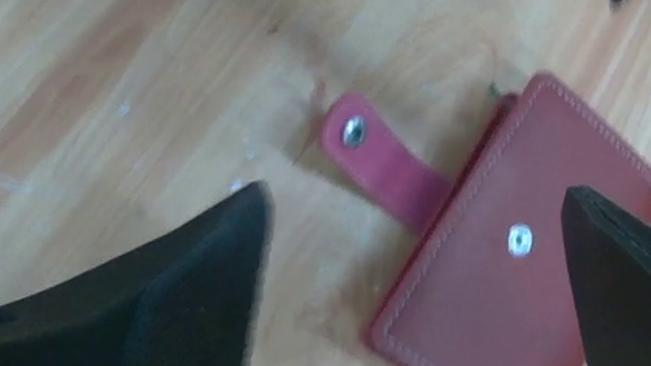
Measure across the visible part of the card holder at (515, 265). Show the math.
Real size ~ 10.2 cm
Edge pixels: (393, 361), (540, 74)
Size in pixels = sqrt((540 - 393)**2 + (361 - 74)**2) = 322 px
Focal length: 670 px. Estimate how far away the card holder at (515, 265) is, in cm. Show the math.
Depth = focal length * real size / size in pixels = 670 * 10.2 / 322 = 21.2 cm
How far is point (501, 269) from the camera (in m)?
0.212
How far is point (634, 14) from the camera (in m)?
0.280
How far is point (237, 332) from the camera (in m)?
0.120
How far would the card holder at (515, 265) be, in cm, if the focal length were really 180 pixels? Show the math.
Depth = focal length * real size / size in pixels = 180 * 10.2 / 322 = 5.7 cm
